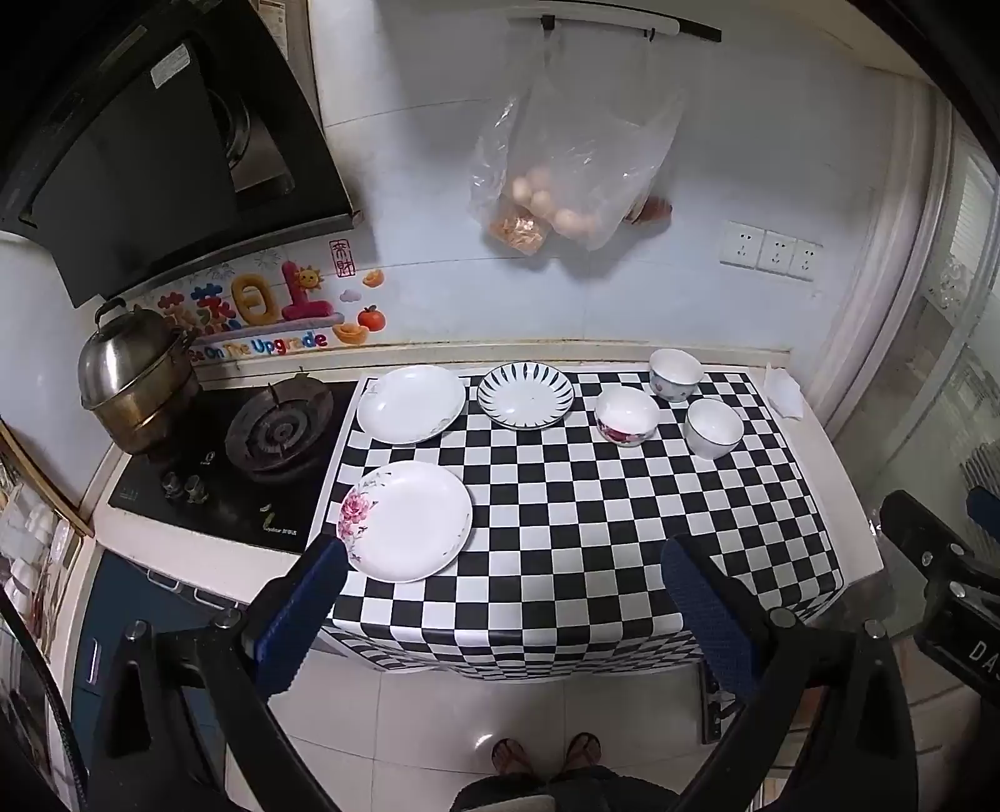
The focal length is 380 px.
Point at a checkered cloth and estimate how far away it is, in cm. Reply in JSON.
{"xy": [554, 588], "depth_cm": 46.4}
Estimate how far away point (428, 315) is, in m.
0.726
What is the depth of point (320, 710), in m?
0.882
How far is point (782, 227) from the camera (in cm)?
51.1
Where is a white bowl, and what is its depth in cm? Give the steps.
Position in the image: (626, 413)
Opposite edges: (595, 407), (657, 425)
Span in pixels = sqrt((657 - 595)**2 + (425 - 407)**2) = 65 px
Actual span ~ 10.9 cm
Distance = focal length * actual span / span in pixels = 380 * 10.9 / 65 = 63.7 cm
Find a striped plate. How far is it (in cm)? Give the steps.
Position in the image: (522, 393)
Opposite edges: (477, 395), (574, 395)
Span in pixels = 574 - 477 = 97 px
Actual span ~ 17.7 cm
Distance = focal length * actual span / span in pixels = 380 * 17.7 / 97 = 69.3 cm
